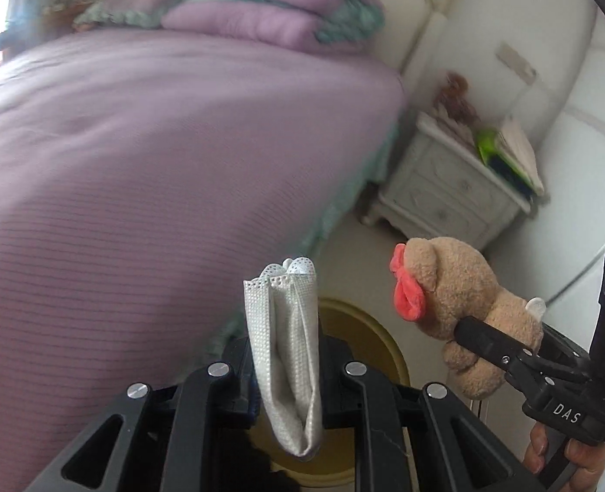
Query: Compute the norm of the vector from point (394,428) to point (222,151). Give it in meters. Answer in JSON.
Result: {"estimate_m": 0.197}
Query: Give me the range from the camera to point (229,284). Give it in meters. Answer in JSON.
Result: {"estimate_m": 0.157}
Query: How far does point (406,409) lie from the point of view of this shot? Give it in meters. Answer in JSON.
Result: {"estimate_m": 0.063}
Query: checking depth order, point (287,389) or point (222,151) nearer the camera? Answer in JSON.
Result: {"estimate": "point (287,389)"}
Query: Guess how far point (394,428) is from the lens. Give it in meters. Answer in JSON.
Result: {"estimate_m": 0.051}
Query: Point (229,284) and point (406,409): distance? Give it in meters. Answer in JSON.
Result: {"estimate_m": 0.123}
